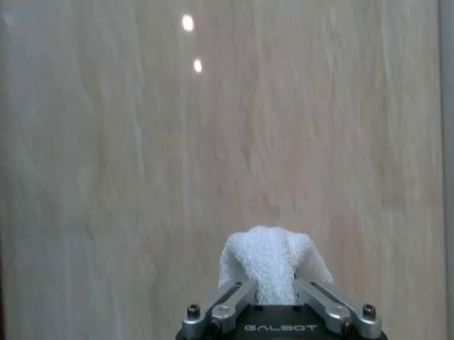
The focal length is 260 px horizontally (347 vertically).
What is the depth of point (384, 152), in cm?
30.9
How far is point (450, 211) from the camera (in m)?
0.311
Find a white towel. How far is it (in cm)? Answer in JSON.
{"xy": [270, 256], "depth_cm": 17.6}
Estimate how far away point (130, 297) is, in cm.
26.5
